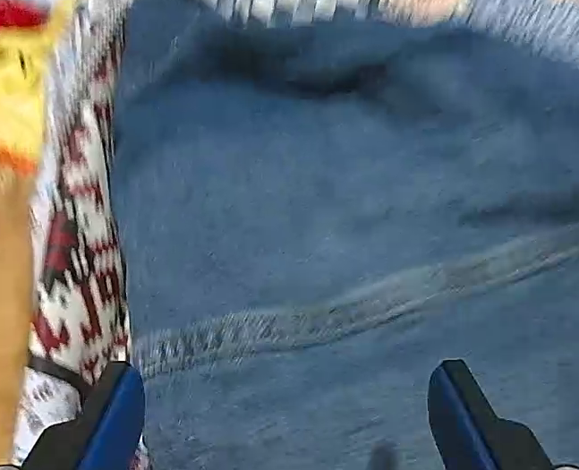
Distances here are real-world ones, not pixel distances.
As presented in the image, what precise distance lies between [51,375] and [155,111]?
12.4 cm

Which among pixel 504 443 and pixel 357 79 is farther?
pixel 357 79

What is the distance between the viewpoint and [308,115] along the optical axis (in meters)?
0.228

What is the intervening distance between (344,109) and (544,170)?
86 mm

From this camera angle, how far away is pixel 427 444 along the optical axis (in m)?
0.152

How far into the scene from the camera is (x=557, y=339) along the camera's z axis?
16.2 cm

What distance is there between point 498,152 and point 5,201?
20.6 cm

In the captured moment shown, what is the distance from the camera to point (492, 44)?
0.220 metres

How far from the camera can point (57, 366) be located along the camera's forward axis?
0.197 metres

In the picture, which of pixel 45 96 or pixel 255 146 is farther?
pixel 45 96

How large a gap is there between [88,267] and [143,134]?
0.064 meters

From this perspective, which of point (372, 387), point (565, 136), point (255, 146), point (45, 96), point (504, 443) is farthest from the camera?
point (45, 96)

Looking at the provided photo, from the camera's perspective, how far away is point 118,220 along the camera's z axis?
226 millimetres

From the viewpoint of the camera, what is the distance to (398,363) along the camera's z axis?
0.171 m

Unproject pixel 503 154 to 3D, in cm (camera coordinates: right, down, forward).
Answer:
(8.3, -3.1, 20.2)

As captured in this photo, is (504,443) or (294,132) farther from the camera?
(294,132)

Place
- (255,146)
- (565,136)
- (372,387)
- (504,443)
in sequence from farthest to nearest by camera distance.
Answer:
(255,146)
(565,136)
(372,387)
(504,443)

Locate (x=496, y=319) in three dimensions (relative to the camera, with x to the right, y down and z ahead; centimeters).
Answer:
(6.9, 2.8, 17.4)

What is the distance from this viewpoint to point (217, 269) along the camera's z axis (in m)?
0.202

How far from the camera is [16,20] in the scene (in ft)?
1.379

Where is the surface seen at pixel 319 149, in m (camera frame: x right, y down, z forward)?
(0.012, -0.035, 0.220)

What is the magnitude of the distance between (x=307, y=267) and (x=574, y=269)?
96mm

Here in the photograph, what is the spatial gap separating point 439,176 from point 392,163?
1.9cm
